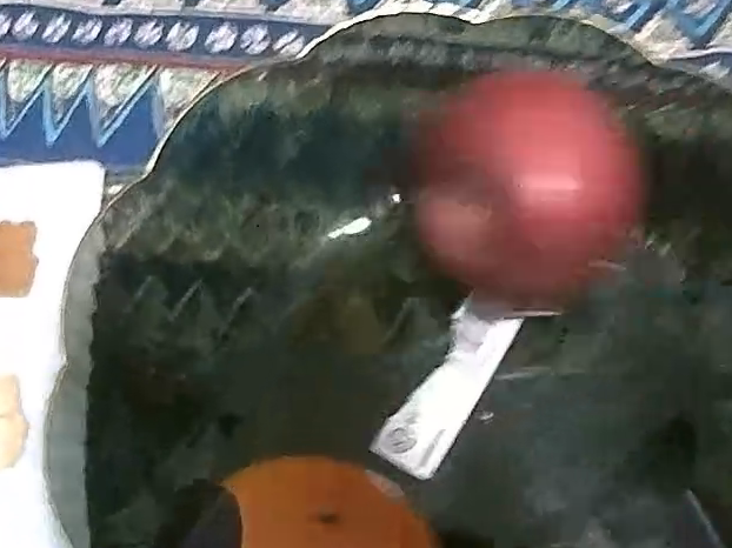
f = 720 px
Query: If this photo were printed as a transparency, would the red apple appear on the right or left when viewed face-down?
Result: left
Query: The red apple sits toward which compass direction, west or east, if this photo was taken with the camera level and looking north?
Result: east
